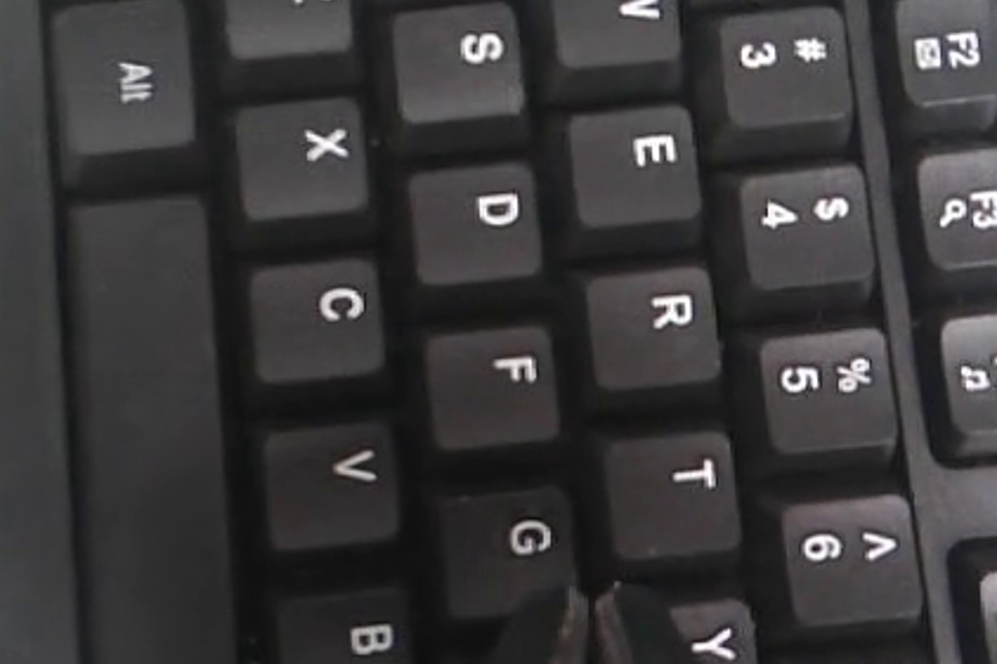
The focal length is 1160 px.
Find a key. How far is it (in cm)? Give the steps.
Pixel: (121, 57)
Opposite edges: (116, 5), (134, 188)
Apparent size = √((134 - 116)² + (188 - 5)²) = 184 px
True size ≈ 2.1 cm
Depth = focal length · true size / apparent size = 1160 · 2.1 / 184 = 13.2 cm
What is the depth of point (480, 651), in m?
0.13
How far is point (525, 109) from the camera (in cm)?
13.4
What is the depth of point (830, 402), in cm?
12.9
